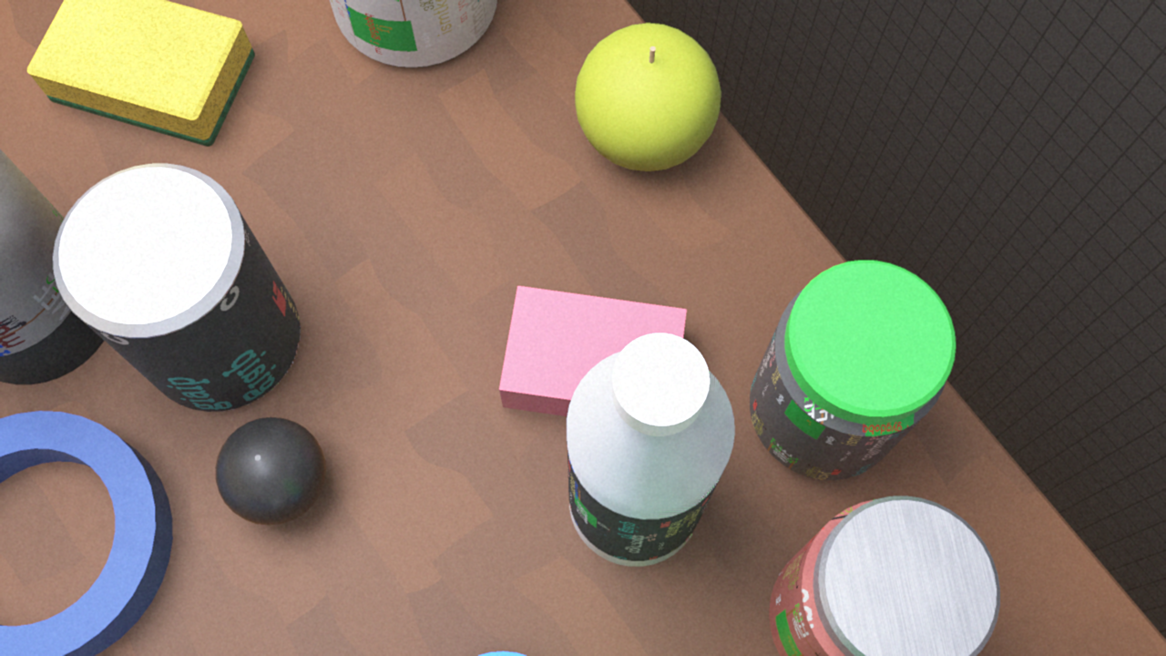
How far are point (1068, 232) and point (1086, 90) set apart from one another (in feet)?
0.505

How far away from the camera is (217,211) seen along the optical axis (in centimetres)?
47.1

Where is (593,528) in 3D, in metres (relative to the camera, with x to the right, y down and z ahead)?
(0.004, 0.081, 0.488)

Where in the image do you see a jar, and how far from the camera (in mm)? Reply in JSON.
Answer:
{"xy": [887, 585], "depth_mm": 425}

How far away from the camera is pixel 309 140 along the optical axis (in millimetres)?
606

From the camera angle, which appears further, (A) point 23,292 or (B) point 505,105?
(B) point 505,105

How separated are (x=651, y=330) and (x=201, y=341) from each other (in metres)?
0.193

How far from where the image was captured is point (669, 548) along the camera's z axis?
0.504m

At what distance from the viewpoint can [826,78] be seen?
119.6cm

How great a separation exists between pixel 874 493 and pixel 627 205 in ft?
0.594

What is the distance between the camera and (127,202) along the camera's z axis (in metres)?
0.472

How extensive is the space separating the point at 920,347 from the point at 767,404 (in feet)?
0.251

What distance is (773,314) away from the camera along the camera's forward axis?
1.885 feet

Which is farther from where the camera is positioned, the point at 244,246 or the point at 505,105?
the point at 505,105

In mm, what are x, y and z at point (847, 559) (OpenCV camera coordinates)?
(94, 82, 428)

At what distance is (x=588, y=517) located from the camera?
0.474m

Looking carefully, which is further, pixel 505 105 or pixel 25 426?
pixel 505 105

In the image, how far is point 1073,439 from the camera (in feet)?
3.872
